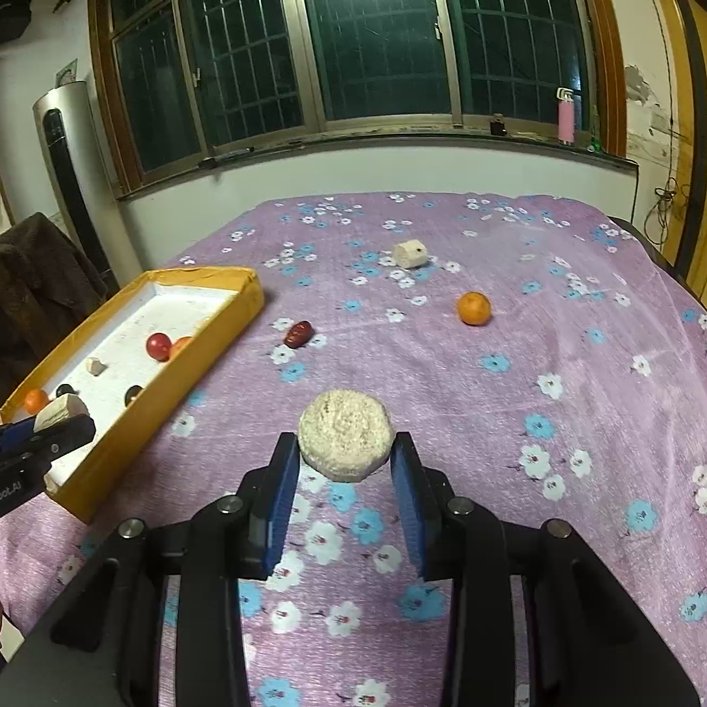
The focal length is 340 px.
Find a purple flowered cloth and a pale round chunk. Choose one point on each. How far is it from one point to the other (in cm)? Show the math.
Purple flowered cloth: pixel (601, 406), depth ≈ 19.4 cm
Pale round chunk: pixel (345, 430), depth ≈ 11.5 cm
Gap across the image ≈ 19.3 cm
Depth gap = 19.4 - 11.5 = 7.9 cm
Distance = sqrt(gap across the image^2 + depth gap^2) = sqrt(19.3^2 + 7.9^2) = 20.9 cm
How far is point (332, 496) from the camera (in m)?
0.19
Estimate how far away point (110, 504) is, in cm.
18.8
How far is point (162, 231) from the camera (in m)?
1.69
